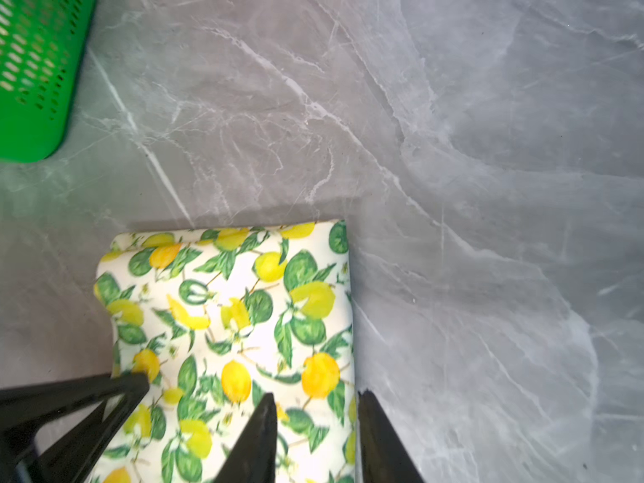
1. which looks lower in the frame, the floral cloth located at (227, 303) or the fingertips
the fingertips
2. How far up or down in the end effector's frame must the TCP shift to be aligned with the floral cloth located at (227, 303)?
2.3 cm down
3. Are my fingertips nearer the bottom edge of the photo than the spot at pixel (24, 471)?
no
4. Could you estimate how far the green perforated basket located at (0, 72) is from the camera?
~21.1 cm
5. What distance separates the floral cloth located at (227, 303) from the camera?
~18.1 cm
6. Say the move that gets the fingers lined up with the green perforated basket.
24.0 cm to the left and 10.2 cm up
